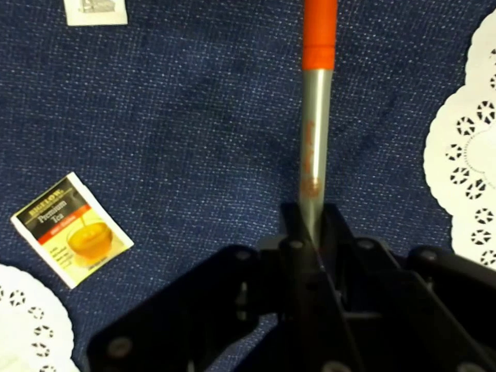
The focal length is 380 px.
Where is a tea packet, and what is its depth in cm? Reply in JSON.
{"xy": [71, 230], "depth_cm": 25.3}
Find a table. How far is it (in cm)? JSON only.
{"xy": [194, 129], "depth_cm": 23.9}
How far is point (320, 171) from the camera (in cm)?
15.4
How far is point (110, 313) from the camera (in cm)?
26.9
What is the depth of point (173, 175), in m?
0.25
